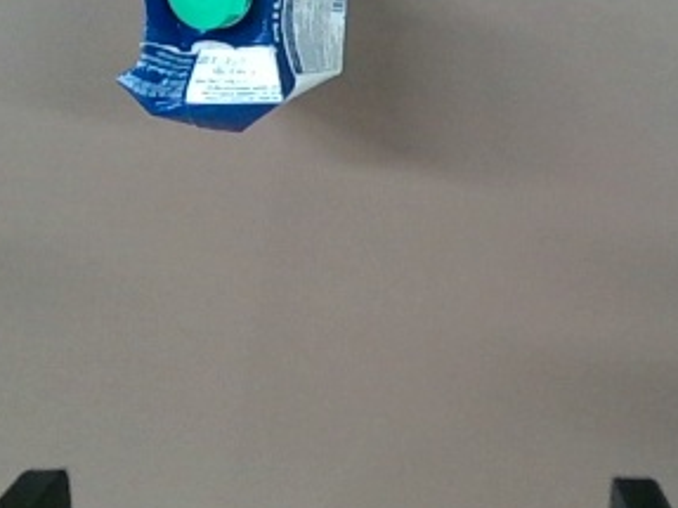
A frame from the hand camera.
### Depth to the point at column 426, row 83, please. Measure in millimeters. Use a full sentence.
The point at column 426, row 83 sits 525 mm from the camera.

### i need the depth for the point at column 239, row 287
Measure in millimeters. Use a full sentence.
The point at column 239, row 287 has a depth from the camera of 573 mm.

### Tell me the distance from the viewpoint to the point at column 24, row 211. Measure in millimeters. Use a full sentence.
The estimated depth of the point at column 24, row 211 from the camera is 575 mm.

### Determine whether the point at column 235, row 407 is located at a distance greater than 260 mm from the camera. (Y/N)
Y.

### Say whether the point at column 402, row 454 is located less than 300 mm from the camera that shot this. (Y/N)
N.

